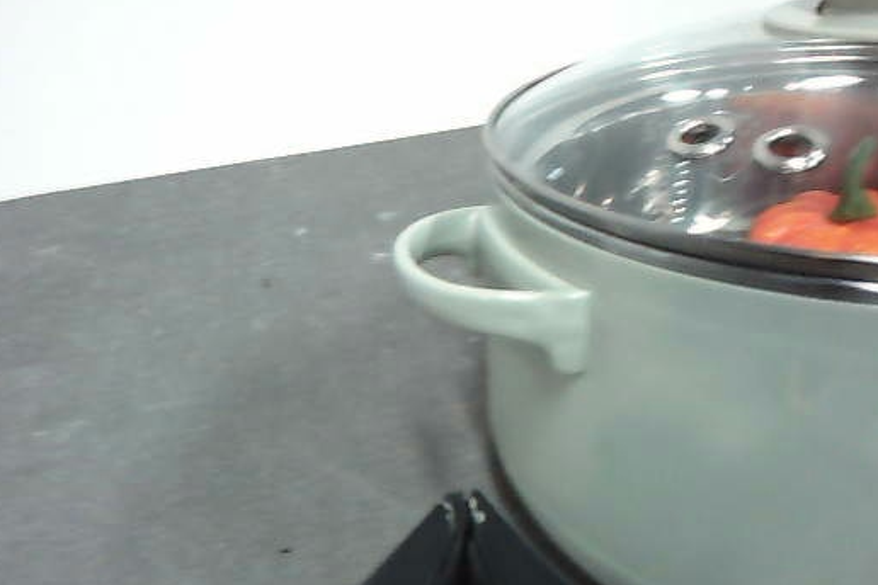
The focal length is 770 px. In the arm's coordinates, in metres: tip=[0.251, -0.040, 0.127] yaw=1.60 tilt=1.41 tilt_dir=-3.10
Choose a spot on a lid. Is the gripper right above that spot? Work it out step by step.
Lid: at (706, 138)
Where the gripper would land: below the image
Offset right in the image ≈ 0.101 m
Offset up in the image ≈ 0.221 m
Image right, in the arm's axes = (cos(yaw), sin(yaw)) = (cos(1.60), sin(1.60)) = (-0.029, 1.000)
Image up, in the arm's axes = (-sin(yaw), cos(yaw)) = (-1.000, -0.029)
Move = offset right · image right + offset up · image up = 0.101 · (-0.029, 1.000) + 0.221 · (-1.000, -0.029) = (-0.224, 0.095) m
New position = tip + move = (0.251, -0.040) + (-0.224, 0.095) = (0.027, 0.055) m
Distance to move = √((-0.224)² + 0.095²) = 0.243 m
Lined up (within 0.02 m)? 0.243 ≥ 0.02, so no
